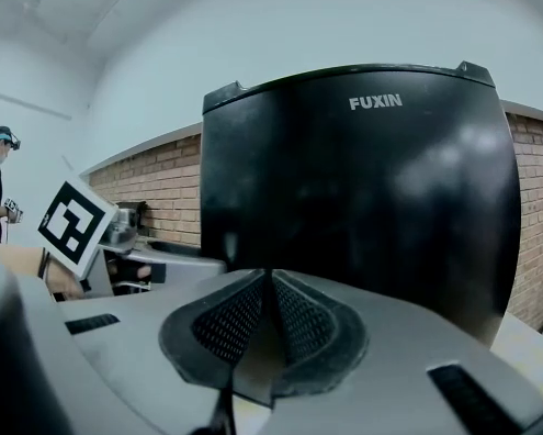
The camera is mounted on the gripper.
Operator: What's the z-distance of point x=366, y=90 from the camera? In cm, please. Use a full sentence.
Robot: Relative to the camera, point x=366, y=90 sits at a depth of 12.4 centimeters.
Operator: Which of these is closer to the viewer: the fridge at x=355, y=200 or point x=172, y=132? Use a full sentence.
Robot: Of the fridge at x=355, y=200 and point x=172, y=132, the camera is closer to the fridge at x=355, y=200.
